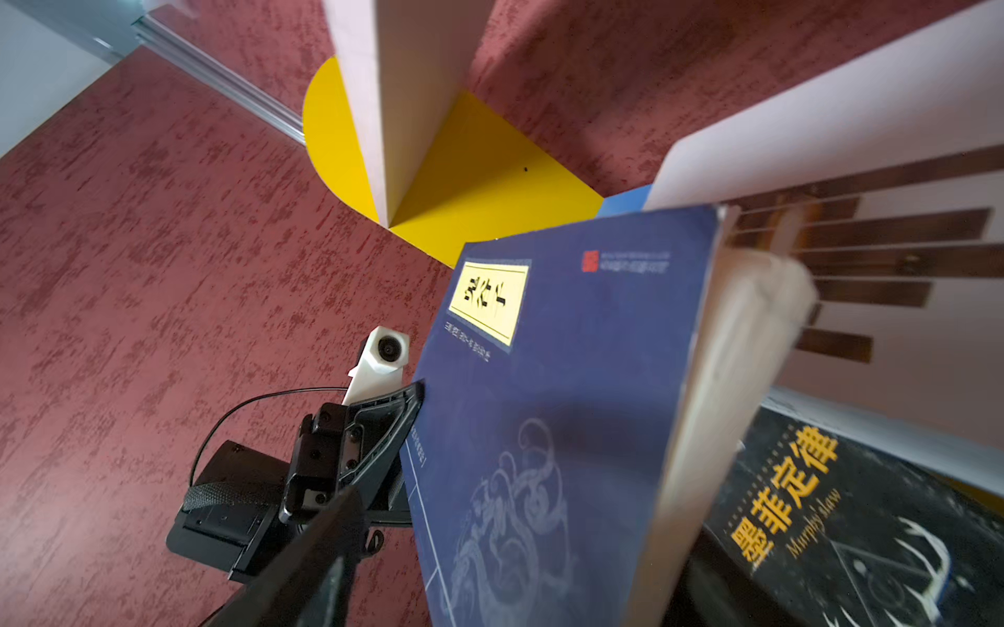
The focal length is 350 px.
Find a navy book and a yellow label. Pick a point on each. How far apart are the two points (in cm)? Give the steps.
Navy book: pixel (556, 353), depth ~ 10.8 cm
Yellow label: pixel (486, 301), depth ~ 17.4 cm
Gap in the image plane ~ 2.8 cm
Depth gap = 17.4 - 10.8 = 6.6 cm
Distance = sqrt(gap in the image plane**2 + depth gap**2) = sqrt(2.8**2 + 6.6**2) = 7.2 cm
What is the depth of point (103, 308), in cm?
55.3
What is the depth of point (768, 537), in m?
0.289
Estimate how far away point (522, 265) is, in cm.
14.9
